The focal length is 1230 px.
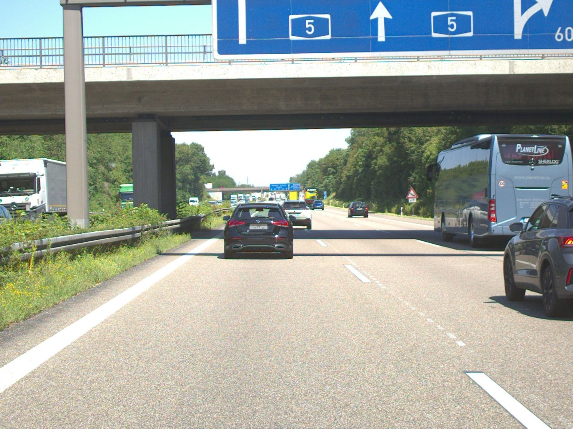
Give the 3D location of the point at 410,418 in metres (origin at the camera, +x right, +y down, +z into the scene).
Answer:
(0.87, 1.42, 8.61)

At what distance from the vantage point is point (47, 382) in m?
10.2

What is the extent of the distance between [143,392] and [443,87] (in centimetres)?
3987

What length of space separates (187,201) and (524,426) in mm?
52797

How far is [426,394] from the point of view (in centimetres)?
967

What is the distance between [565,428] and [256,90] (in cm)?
4072

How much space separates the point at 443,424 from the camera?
27.3ft

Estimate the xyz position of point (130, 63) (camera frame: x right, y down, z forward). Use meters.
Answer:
(-6.19, -5.95, 48.59)

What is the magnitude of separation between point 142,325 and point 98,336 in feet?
4.11

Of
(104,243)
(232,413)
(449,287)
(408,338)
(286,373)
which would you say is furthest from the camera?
(104,243)

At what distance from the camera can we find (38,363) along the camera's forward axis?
11357mm

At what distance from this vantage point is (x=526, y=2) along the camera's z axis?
3109 cm

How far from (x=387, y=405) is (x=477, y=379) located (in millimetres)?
1491

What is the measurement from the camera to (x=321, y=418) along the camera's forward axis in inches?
337

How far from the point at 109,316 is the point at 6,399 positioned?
6408 millimetres

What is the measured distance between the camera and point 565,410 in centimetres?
900

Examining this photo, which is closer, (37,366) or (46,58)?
(37,366)

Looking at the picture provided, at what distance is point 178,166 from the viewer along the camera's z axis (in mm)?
56489

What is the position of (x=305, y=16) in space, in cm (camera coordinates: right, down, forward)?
(48, -502, 3122)

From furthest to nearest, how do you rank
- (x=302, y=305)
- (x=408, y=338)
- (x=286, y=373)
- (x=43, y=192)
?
(x=43, y=192)
(x=302, y=305)
(x=408, y=338)
(x=286, y=373)

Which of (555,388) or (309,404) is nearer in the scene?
(309,404)

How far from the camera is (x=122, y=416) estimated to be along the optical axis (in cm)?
862

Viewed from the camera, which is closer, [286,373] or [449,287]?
[286,373]
